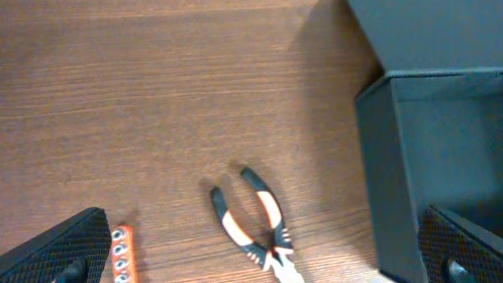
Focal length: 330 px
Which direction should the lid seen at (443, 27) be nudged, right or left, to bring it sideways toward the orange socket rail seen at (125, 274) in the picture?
left

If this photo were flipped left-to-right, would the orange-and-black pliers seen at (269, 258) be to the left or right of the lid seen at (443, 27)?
right

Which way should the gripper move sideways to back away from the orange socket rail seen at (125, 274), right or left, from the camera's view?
right

